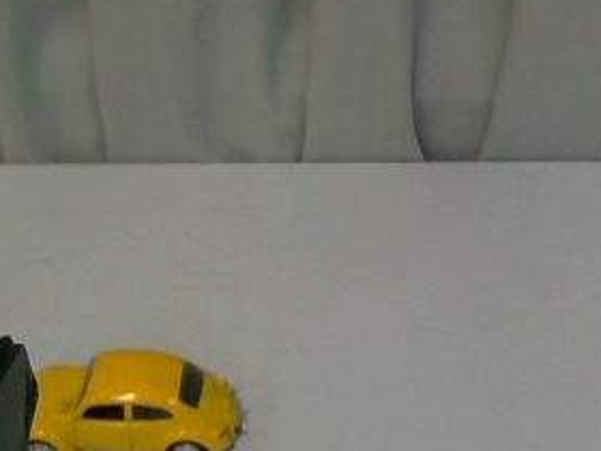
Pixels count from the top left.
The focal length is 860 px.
Is the spot at <595, 114> more than 1000mm from where the picture was taken? Answer in JSON.
Answer:
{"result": false}
closer to camera: the spot at <310, 175> or the spot at <200, 54>? Answer in JSON.
Answer:
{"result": "spot at <200, 54>"}
What's the distance to the spot at <312, 13> from the camera position? In mm, please. No need to be exact. Answer in JSON.
Answer:
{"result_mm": 521}
